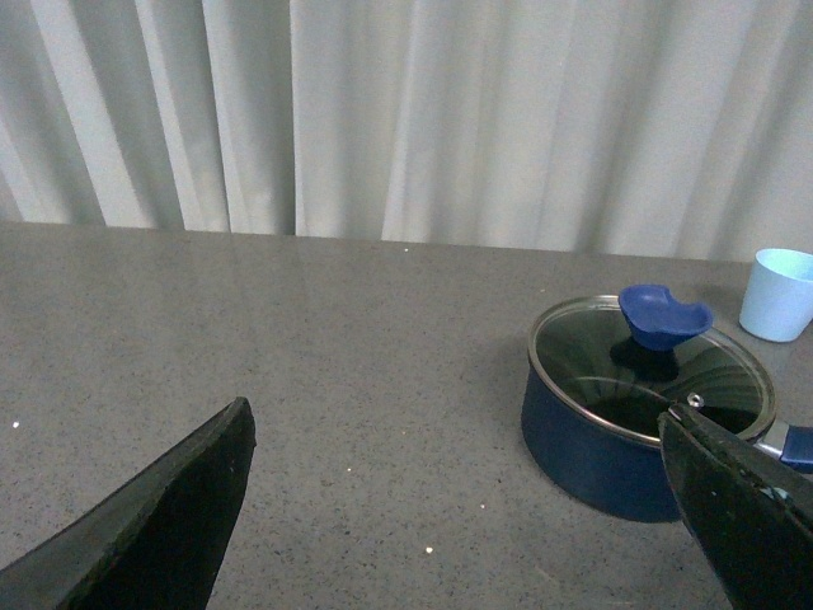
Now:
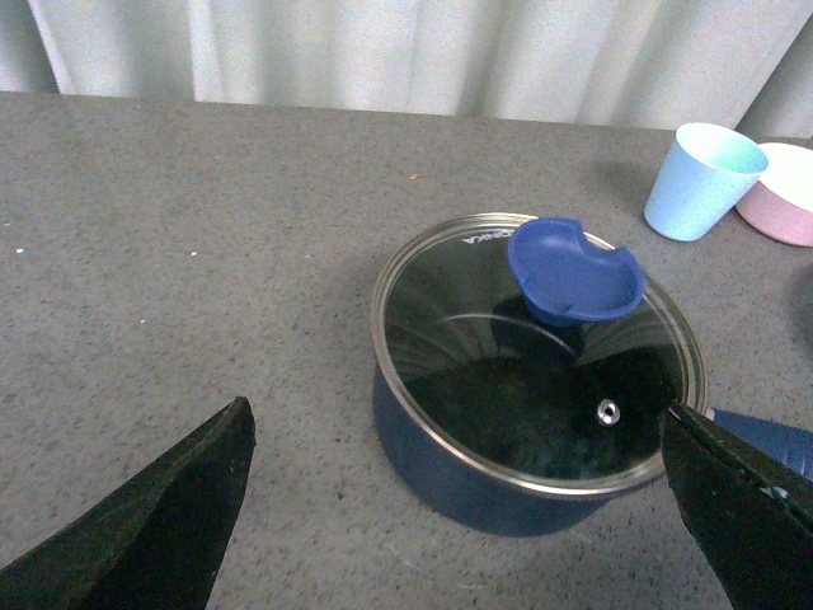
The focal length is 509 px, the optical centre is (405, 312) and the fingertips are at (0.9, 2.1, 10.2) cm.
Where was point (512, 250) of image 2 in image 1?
[620, 302]
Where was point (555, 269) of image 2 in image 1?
[650, 311]
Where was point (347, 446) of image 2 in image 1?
[503, 452]
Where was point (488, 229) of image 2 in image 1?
[604, 304]
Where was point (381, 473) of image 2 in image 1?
[529, 471]
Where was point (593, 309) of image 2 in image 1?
[676, 331]
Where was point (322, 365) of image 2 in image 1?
[481, 402]
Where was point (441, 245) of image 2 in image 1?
[570, 313]
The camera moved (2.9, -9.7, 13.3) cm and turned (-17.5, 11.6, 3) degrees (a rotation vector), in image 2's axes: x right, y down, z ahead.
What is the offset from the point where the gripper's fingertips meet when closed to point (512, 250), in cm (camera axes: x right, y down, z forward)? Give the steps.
Same point in image 1: (620, 302)
Lens distortion: small
With the camera's turn undone = (620, 302) rotated by (17.5, -11.6, -3) degrees = (510, 137)
Disparity in y = 137 - 250 = -113 px
Pixels from centre = 137 - 312 = -175 px
Depth = (focal length · move down - pixels from centre · move ahead) / disparity = (509 · (-9.7) - (-175) · 13.3) / (-113) = (-4937.3 - (-2327.5)) / (-113) = -2609.8 / (-113) = 23.1 cm
Right of the camera = (x - centre x) · depth / focal length = (512 - 405) · 23.1 / 509 = 4.9 cm
Down from the camera = (y - centre y) · depth / focal length = (250 - 312) · 23.1 / 509 = -2.8 cm
From the fingertips = (right, down, depth) - fingertips = (4.9, -2.8, 23.1) - (0.9, 2.1, 10.2) = (4.0, -4.9, 12.9) cm
Between the fingers? no
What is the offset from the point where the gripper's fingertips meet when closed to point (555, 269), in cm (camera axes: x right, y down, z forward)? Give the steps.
Same point in image 1: (650, 311)
Lens distortion: small
With the camera's turn undone = (650, 311) rotated by (17.5, -11.6, -3) degrees = (537, 146)
Disparity in y = 146 - 269 = -123 px
Pixels from centre = 146 - 312 = -166 px
Depth = (focal length · move down - pixels from centre · move ahead) / disparity = (509 · (-9.7) - (-166) · 13.3) / (-123) = (-4937.3 - (-2207.8)) / (-123) = -2729.5 / (-123) = 22.2 cm
Right of the camera = (x - centre x) · depth / focal length = (555 - 405) · 22.2 / 509 = 6.5 cm
Down from the camera = (y - centre y) · depth / focal length = (269 - 312) · 22.2 / 509 = -1.9 cm
From the fingertips = (right, down, depth) - fingertips = (6.5, -1.9, 22.2) - (0.9, 2.1, 10.2) = (5.6, -4.0, 12.0) cm
Between the fingers? no
